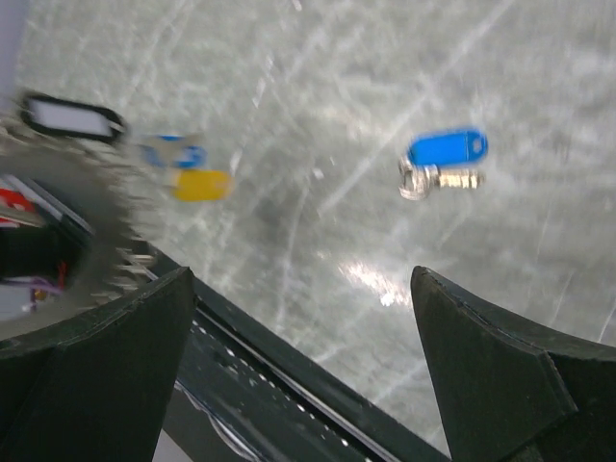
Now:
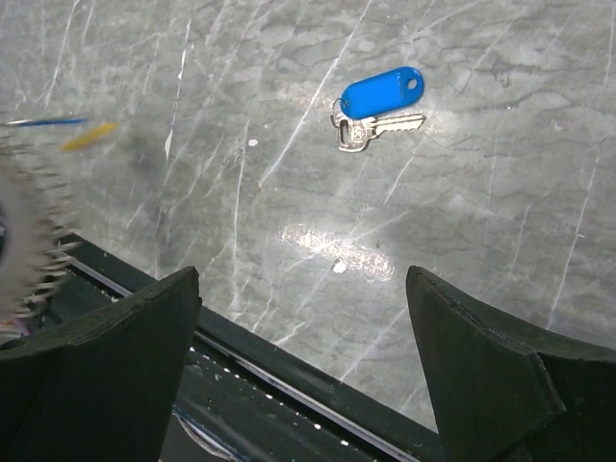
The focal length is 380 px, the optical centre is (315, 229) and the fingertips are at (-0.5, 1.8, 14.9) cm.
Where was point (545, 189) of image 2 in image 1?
[590, 258]
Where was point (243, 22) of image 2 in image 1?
[324, 66]
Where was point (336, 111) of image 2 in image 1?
[403, 161]
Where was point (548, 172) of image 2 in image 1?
[595, 244]
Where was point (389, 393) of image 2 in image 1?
[418, 421]
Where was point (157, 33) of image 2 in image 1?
[240, 61]
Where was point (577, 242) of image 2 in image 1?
[614, 310]
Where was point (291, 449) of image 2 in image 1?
[315, 460]
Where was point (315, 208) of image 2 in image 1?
[369, 242]
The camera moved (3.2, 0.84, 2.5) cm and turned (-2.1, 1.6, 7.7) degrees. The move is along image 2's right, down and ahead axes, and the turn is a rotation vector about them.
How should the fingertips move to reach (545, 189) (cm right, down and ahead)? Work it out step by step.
Match in image 1: (590, 258)
Lens distortion: small
Corrected for the turn = (590, 258) rotated by (2.1, -1.6, -7.7) degrees = (575, 208)
Parallax in x = 575 - 545 = 30 px
Pixels from centre = 575 - 315 = 260 px
Depth = (focal length · move right - pixels from centre · move ahead) / parallax = (380 · 3.2 - 260 · 2.5) / 30 = (1216 - 650) / 30 = 566 / 30 = 18.9 cm
Right of the camera ≈ 11.6 cm
Down from the camera ≈ -2.0 cm
From the fingertips = (right, down, depth) - fingertips = (11.6, -2.0, 18.9) - (-0.5, 1.8, 14.9) = (12.1, -3.8, 4.0) cm
Would the fingertips close on that exact spot? no
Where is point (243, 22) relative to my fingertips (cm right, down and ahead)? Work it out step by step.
Match in image 1: (324, 66)
Lens distortion: small
Corrected for the turn = (324, 66) rotated by (2.1, -1.6, -7.7) degrees = (290, 50)
Parallax in x = 290 - 243 = 47 px
Pixels from centre = 290 - 315 = -25 px
Depth = (focal length · move right - pixels from centre · move ahead) / parallax = (380 · 3.2 - (-25) · 2.5) / 47 = (1216 - (-62.5)) / 47 = 1278.5 / 47 = 27.2 cm
Right of the camera ≈ -5.2 cm
Down from the camera ≈ -15.0 cm
From the fingertips = (right, down, depth) - fingertips = (-5.2, -15.0, 27.2) - (-0.5, 1.8, 14.9) = (-4.7, -16.8, 12.3) cm
Would the fingertips close on that exact spot? no
